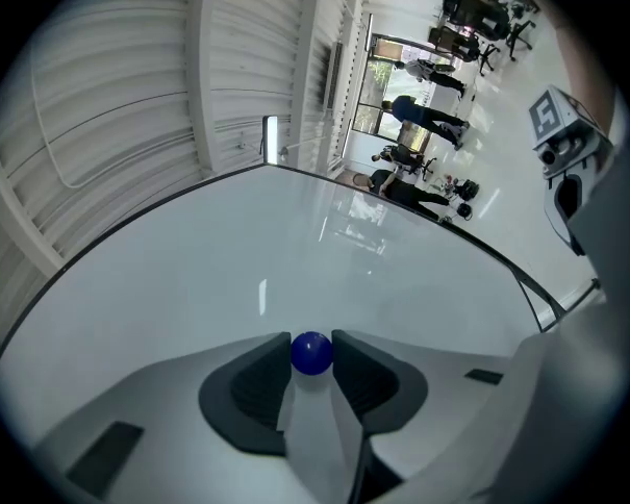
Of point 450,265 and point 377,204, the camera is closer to point 450,265.
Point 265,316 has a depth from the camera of 5.4 inches.
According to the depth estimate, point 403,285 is 7.7 inches from the camera.
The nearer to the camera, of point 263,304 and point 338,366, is point 338,366.
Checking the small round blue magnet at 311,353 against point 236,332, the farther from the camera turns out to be point 236,332.
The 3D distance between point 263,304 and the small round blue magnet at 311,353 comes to 2.9 inches.
